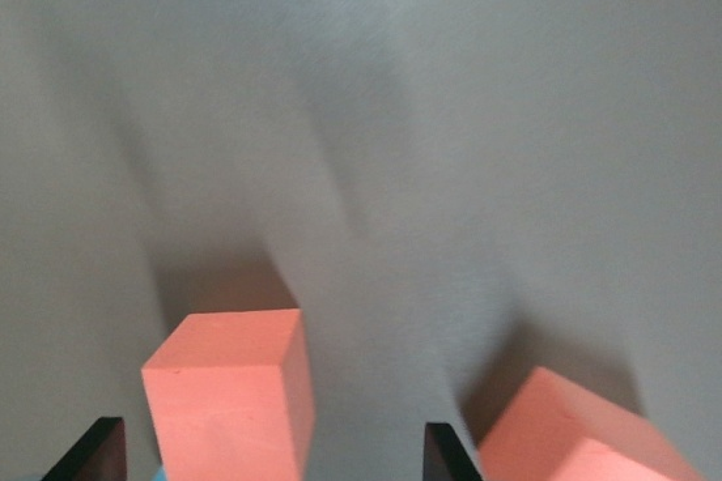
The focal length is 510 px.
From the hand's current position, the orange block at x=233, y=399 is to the left.
